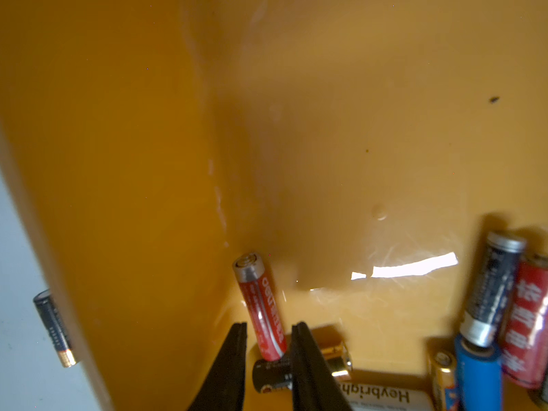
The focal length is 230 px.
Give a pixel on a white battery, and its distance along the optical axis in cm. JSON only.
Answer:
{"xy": [382, 397], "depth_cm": 11.1}

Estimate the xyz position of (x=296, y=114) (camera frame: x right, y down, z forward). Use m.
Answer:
(0.009, -0.034, 0.090)

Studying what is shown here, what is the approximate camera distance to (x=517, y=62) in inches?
2.86

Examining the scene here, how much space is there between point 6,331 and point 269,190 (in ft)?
0.794

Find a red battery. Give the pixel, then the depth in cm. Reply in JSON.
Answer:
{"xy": [259, 302], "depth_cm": 10.5}

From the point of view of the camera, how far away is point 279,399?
4.66 inches

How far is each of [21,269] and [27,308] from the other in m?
0.032

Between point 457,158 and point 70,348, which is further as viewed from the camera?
point 70,348

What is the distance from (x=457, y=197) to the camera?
0.087 metres

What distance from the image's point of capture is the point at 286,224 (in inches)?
4.09

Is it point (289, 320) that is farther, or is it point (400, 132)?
point (289, 320)

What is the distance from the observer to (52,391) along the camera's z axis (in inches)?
7.39

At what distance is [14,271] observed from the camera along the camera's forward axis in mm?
155

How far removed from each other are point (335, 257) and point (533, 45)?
0.299 ft

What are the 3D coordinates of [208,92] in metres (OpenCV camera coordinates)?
(-0.027, -0.043, 0.092)

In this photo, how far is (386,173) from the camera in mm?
89

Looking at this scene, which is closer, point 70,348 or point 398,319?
point 398,319

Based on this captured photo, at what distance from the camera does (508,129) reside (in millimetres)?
78

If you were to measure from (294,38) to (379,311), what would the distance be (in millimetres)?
112
